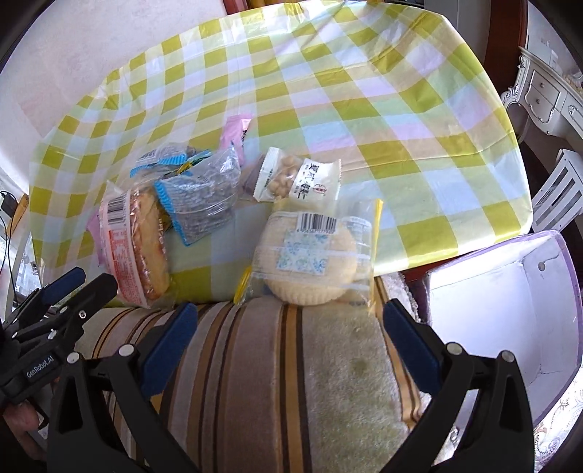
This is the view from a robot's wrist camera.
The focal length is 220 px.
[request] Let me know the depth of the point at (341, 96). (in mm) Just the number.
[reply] 291
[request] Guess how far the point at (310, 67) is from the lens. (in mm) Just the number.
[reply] 339
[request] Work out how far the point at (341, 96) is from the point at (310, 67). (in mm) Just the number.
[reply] 126
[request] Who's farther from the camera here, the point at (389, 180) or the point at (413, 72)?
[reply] point at (413, 72)
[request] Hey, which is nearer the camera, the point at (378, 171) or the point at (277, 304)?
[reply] point at (277, 304)
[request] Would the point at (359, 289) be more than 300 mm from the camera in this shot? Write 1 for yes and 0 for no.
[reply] 0
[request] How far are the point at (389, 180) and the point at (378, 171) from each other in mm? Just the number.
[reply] 15
